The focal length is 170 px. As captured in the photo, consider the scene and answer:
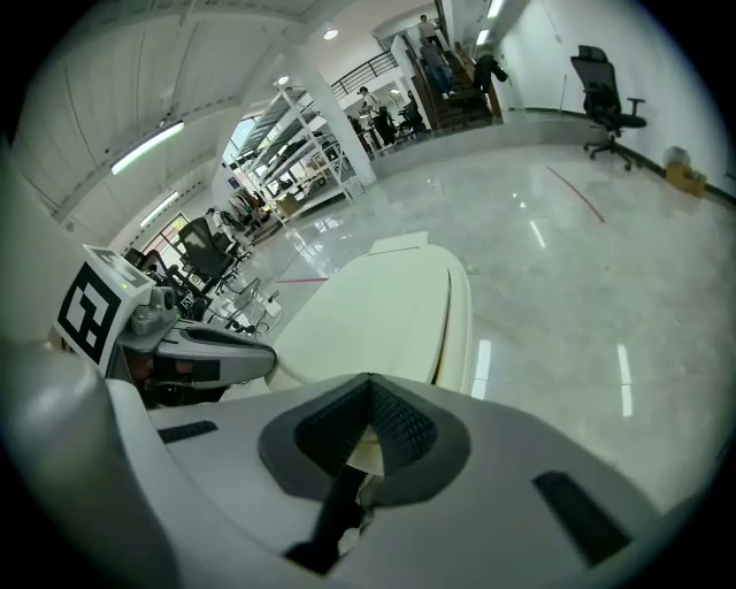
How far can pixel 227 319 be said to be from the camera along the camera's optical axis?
1.639m

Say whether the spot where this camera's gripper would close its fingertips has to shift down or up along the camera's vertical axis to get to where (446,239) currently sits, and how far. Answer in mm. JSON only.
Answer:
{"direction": "up", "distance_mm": 328}

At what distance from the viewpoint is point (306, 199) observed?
336.5cm

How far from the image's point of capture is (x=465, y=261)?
69.9cm

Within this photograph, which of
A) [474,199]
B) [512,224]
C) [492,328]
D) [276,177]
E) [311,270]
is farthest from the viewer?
[276,177]

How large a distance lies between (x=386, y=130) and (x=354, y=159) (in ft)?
9.961

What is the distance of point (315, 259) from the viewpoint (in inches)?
58.32

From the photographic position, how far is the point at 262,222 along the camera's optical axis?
5785mm

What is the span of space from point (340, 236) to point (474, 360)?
4.716 ft

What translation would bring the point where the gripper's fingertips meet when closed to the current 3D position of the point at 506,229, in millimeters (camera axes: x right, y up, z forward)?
(679, 360, 586)

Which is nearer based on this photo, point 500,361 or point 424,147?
point 500,361

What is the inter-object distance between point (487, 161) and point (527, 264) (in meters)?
1.596

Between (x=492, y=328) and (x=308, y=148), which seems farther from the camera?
(x=308, y=148)

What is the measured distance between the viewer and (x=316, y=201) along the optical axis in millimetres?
2714

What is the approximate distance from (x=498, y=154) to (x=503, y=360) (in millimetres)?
2240

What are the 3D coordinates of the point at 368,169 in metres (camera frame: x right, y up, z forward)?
(-0.004, 1.998, 2.492)

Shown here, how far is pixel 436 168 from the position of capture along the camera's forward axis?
5.821 feet

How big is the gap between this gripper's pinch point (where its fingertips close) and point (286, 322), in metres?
1.079

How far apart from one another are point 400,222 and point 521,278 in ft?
2.907

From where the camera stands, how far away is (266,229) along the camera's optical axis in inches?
178.17

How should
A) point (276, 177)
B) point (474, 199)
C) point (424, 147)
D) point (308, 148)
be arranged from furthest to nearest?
point (276, 177), point (308, 148), point (424, 147), point (474, 199)

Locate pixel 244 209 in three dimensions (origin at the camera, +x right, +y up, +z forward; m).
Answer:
(-4.558, 3.026, 5.235)

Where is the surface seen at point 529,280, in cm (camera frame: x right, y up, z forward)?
(58.2, 4.5, 49.7)

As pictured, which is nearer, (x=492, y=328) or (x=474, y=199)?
(x=492, y=328)

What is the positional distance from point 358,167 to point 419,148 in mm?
992

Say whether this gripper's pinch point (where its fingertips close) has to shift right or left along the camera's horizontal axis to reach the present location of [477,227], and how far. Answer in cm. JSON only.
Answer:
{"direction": "right", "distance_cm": 58.0}

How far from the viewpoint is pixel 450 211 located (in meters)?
1.010
